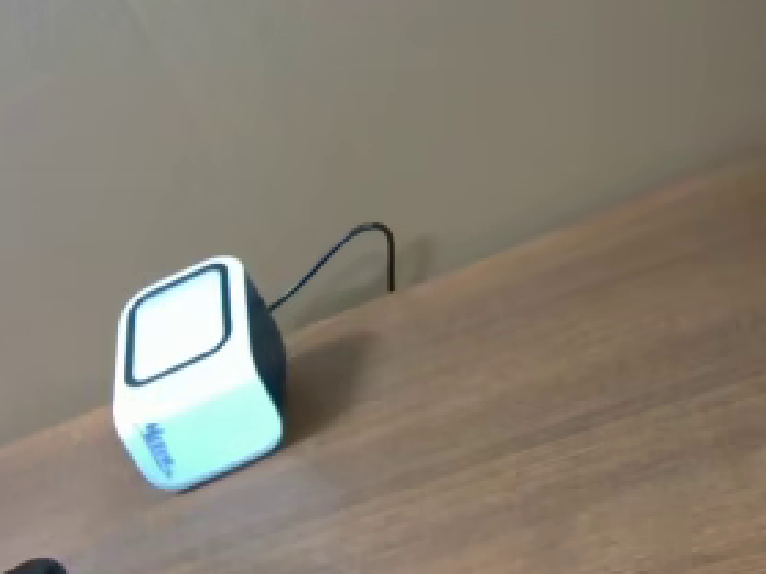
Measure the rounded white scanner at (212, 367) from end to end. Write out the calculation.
Physical span ≈ 10.2 cm
Edges: (114, 412), (279, 337)
Span in the image = √((279 - 114)² + (412 - 337)²) = 181 px
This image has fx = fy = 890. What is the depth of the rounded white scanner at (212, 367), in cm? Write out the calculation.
Depth = focal length × physical span / span in the image = 890 × 10.2 / 181 = 50.2 cm
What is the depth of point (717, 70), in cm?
60.1
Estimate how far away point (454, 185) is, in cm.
63.4
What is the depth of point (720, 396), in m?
0.403
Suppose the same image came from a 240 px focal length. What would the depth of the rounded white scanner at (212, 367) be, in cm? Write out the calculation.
Depth = focal length × physical span / span in the image = 240 × 10.2 / 181 = 13.5 cm
